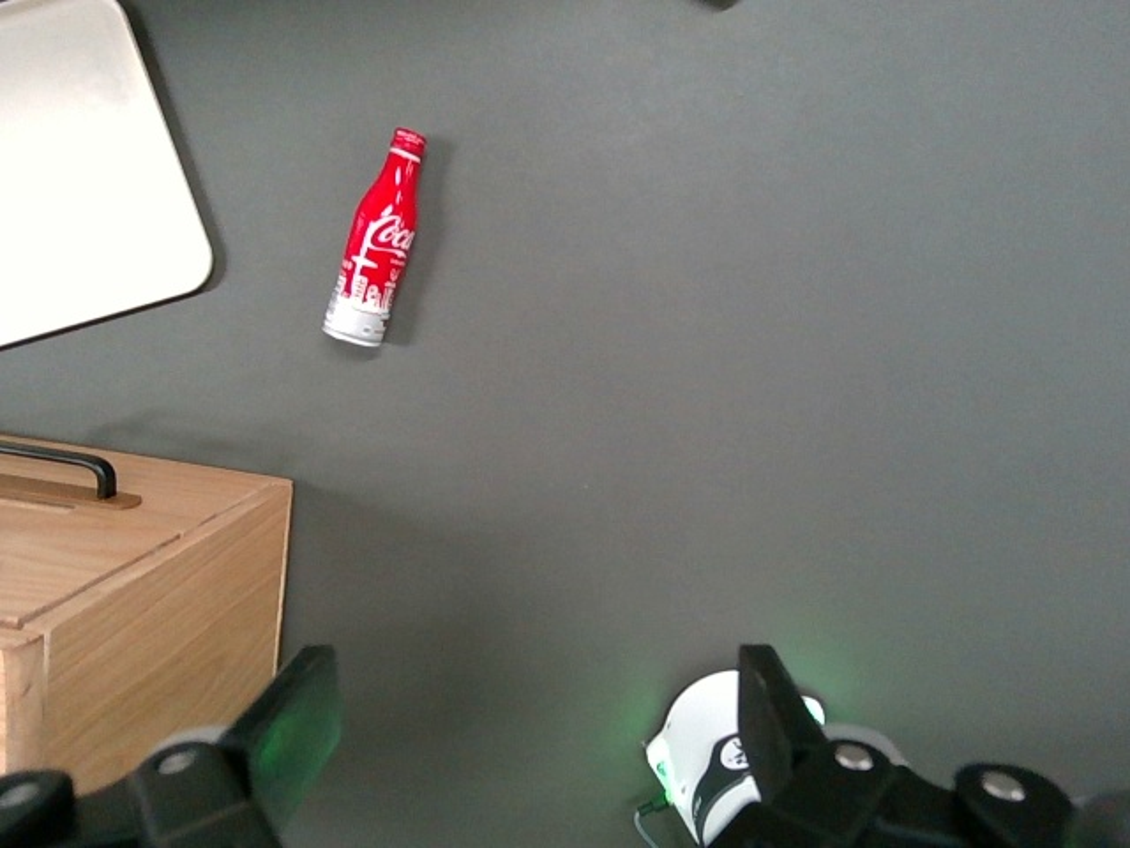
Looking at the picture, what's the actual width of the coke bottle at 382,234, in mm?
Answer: 52mm
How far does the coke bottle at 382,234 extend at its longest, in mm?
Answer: 193mm
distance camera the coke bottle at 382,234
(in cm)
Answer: 59.0cm
